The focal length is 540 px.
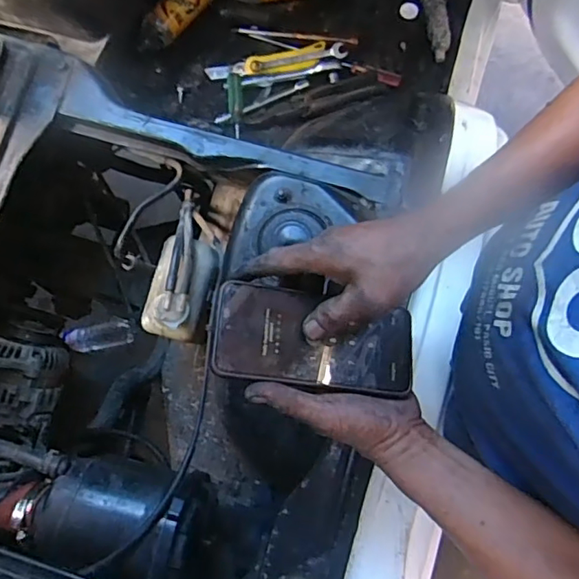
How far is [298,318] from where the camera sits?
446mm

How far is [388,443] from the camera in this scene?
42.4 cm

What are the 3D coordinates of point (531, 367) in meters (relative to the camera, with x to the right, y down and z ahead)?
(0.156, 0.050, 0.348)

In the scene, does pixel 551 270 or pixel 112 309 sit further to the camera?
pixel 112 309

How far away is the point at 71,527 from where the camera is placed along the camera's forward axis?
2.064 ft

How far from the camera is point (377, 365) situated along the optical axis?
1.473ft

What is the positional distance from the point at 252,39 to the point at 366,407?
2.269 feet

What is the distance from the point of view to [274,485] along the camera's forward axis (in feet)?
2.46

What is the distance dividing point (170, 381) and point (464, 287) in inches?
18.11

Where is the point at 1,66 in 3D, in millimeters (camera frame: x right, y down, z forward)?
(-343, -266, 646)

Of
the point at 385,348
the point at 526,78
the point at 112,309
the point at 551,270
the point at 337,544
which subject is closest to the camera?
the point at 551,270

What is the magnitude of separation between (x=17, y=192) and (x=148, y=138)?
437 mm

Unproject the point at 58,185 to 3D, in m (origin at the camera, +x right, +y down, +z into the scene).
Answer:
(-0.414, -0.187, 0.973)

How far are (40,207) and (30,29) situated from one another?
0.29 meters

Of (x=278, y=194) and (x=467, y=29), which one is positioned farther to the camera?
(x=467, y=29)

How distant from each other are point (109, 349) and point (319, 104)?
836mm

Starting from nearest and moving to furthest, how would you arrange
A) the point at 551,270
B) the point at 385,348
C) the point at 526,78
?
the point at 551,270 < the point at 385,348 < the point at 526,78

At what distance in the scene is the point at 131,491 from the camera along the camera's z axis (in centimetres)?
64.8

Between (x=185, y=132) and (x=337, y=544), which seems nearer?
(x=337, y=544)

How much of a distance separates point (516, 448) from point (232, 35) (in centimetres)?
77.2

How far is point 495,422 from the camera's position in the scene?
0.42m

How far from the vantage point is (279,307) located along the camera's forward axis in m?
0.45

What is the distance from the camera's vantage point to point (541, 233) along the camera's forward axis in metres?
0.37
